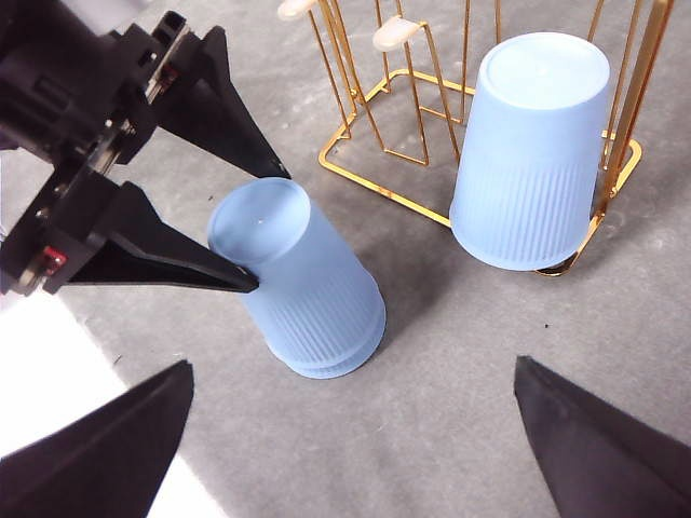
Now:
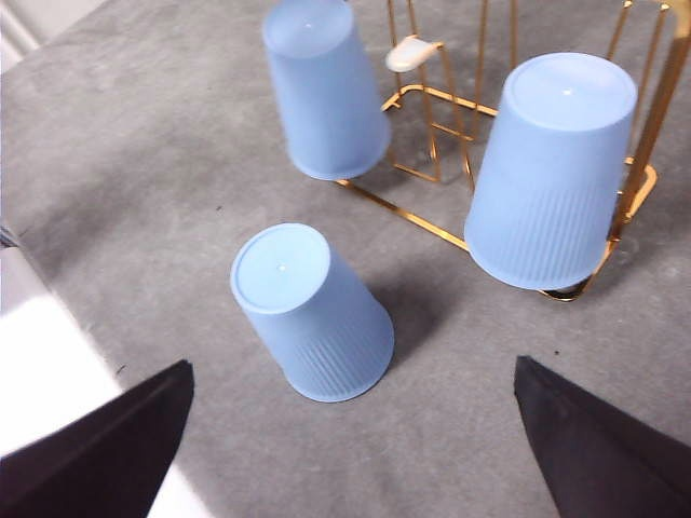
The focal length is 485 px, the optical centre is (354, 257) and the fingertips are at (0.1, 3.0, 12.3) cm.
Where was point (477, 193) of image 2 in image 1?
[460, 175]
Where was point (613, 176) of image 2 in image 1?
[590, 153]
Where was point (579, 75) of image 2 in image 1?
[555, 54]
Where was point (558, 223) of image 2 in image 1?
[539, 203]
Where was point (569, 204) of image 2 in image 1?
[549, 183]
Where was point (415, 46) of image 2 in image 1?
[399, 26]
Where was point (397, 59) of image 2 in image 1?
[382, 39]
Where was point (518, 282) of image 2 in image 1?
[505, 263]
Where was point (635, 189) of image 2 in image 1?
[619, 164]
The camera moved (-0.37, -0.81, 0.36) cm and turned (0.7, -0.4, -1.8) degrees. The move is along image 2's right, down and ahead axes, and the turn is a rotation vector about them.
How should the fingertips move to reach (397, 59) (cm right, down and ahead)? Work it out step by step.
Match in image 1: (382, 39)
Lens distortion: small
Without the rotation = (382, 39) rotated by (-0.7, 0.4, 1.8) degrees = (392, 47)
Disparity in y = 47 - 59 = -12 px
Pixels from centre = 47 - 257 = -210 px
Depth = (focal length * move down - pixels from centre * move ahead) / disparity = (485 * (-0.81) - (-210) * 0.36) / (-12) = (-392.85 - (-75.6)) / (-12) = -317.25 / (-12) = 26.4 cm
Right of the camera = (x - centre x) * depth / focal length = (397 - 354) * 26.4 / 485 = 2.3 cm
Down from the camera = (y - centre y) * depth / focal length = (59 - 257) * 26.4 / 485 = -10.8 cm
Offset = (right, down, depth) - fingertips = (2.3, -10.8, 26.4) - (0.1, 3.0, 12.3) = (2.2, -13.8, 14.1) cm
If I closed now, would that point be between the fingertips? no
